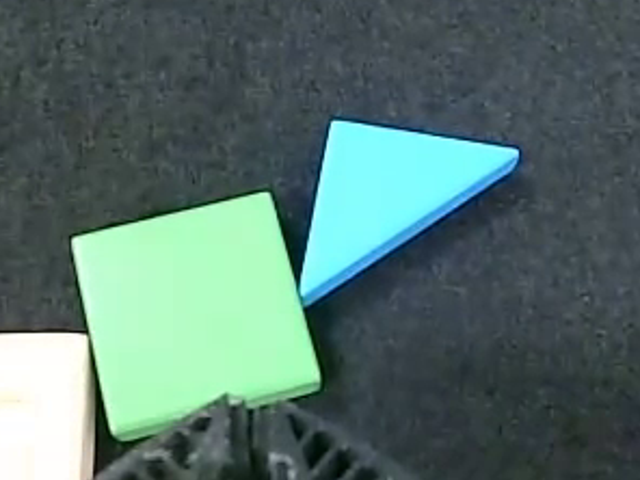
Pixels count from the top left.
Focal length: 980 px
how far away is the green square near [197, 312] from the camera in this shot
16.5 centimeters
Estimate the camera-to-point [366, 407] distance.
16.8 centimeters
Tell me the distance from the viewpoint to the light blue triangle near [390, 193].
17.4 centimeters
